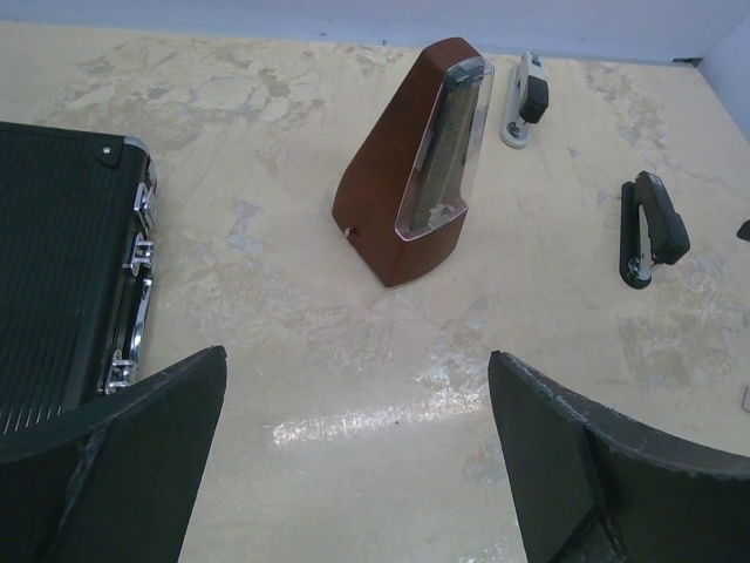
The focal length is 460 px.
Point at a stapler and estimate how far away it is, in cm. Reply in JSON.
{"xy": [654, 241], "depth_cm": 47.5}
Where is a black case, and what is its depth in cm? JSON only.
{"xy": [76, 190], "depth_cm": 33.9}
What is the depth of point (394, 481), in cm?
36.0
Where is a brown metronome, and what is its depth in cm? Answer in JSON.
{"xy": [402, 196], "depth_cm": 35.5}
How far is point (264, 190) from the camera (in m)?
0.450
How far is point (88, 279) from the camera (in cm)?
31.4
